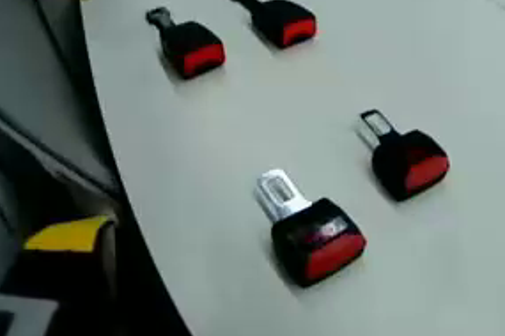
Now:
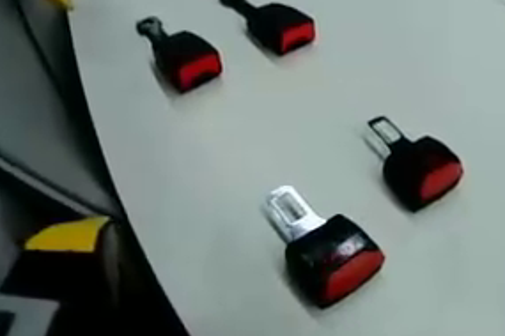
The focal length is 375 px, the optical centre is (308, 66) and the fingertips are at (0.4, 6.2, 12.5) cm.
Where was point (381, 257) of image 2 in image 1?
[363, 241]
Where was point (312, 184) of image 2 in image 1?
[302, 170]
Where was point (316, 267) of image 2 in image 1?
[299, 247]
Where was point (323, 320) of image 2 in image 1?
[304, 300]
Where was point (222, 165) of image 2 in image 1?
[219, 149]
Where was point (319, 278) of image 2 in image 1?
[302, 257]
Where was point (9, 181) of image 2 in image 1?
[16, 163]
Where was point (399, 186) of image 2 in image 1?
[386, 176]
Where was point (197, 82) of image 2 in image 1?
[200, 70]
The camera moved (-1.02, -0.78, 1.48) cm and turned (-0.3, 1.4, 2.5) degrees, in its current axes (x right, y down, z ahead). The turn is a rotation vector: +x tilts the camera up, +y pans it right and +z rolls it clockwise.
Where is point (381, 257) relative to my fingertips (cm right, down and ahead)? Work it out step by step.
Same point in image 1: (363, 241)
Lens distortion: too large to triangulate
Estimated depth: about 20.9 cm
Right of the camera: about 4.5 cm
Down from the camera: about 11.9 cm
Offset = (right, down, depth) - fingertips = (4.5, 11.9, 20.9) - (0.4, 6.2, 12.5) = (4.1, 5.7, 8.4) cm
If I closed now, would that point be between the fingertips? no
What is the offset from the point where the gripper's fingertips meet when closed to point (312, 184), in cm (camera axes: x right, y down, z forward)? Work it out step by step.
Same point in image 1: (302, 170)
Lens distortion: small
Corrected for the turn = (302, 170) rotated by (0.3, -1.4, -2.5) degrees = (297, 168)
Shift in y = 168 - 184 = -16 px
Pixels from centre = 168 - 66 = 102 px
Depth = (focal length * move down - pixels from centre * move ahead) / shift = (375 * (-0.78) - 102 * 1.48) / (-16) = (-292.5 - 150.96) / (-16) = -443.46 / (-16) = 27.7 cm
Right of the camera: about 0.3 cm
Down from the camera: about 9.1 cm
Offset = (right, down, depth) - fingertips = (0.3, 9.1, 27.7) - (0.4, 6.2, 12.5) = (-0.1, 2.9, 15.2) cm
If I closed now, would that point be between the fingertips? no
